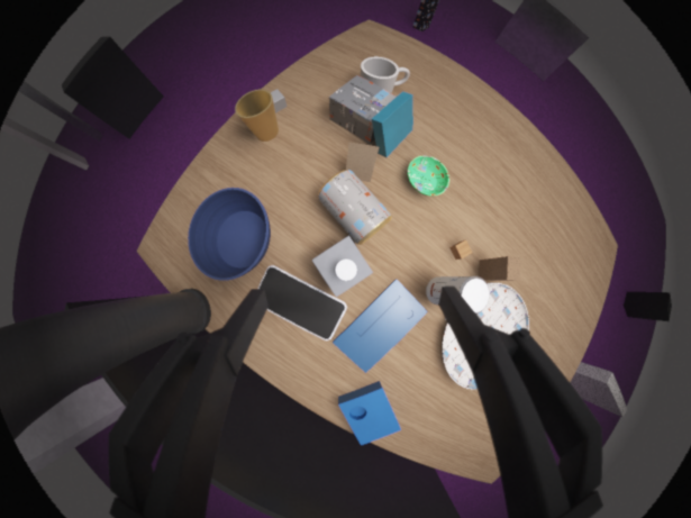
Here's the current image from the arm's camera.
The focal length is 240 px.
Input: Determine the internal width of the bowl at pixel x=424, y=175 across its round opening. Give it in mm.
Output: 79
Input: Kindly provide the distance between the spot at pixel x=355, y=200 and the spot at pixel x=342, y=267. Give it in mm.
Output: 107
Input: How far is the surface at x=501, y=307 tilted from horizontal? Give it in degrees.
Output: 0
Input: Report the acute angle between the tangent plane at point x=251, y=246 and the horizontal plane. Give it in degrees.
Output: 0
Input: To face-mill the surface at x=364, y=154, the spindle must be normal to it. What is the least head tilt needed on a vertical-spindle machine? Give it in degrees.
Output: 72
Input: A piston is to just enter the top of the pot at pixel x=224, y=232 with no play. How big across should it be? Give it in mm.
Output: 145
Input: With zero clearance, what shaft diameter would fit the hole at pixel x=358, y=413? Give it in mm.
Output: 32
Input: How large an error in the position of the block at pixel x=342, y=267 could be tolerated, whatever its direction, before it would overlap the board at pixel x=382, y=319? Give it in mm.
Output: 43
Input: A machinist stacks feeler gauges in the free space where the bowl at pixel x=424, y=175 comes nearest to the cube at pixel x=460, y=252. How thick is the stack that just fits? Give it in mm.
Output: 98
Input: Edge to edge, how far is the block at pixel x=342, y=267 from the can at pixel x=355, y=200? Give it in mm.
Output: 8
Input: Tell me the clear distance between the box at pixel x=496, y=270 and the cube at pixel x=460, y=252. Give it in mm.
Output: 35
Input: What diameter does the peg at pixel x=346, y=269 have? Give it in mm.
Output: 28
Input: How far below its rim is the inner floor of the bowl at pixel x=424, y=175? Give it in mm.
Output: 24
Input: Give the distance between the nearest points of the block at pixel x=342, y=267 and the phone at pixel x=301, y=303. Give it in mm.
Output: 8
